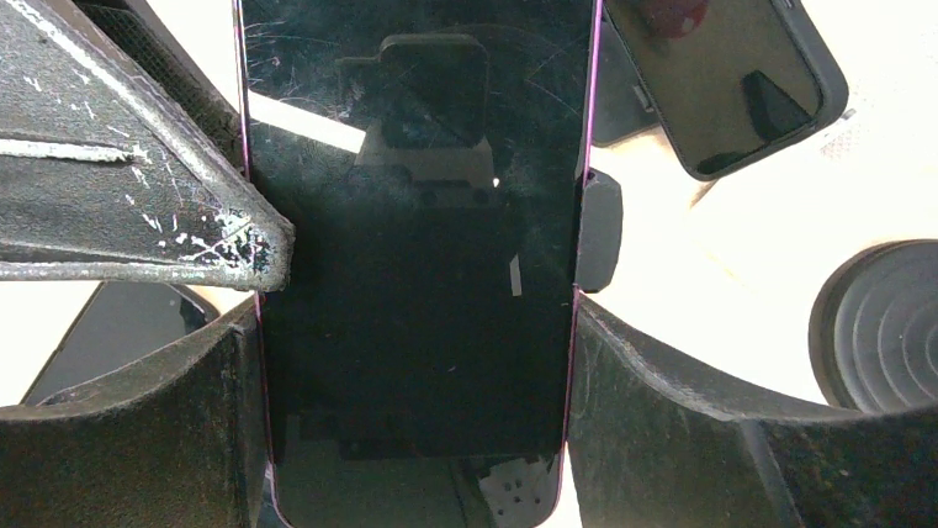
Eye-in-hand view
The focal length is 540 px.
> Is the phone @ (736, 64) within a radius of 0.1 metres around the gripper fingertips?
no
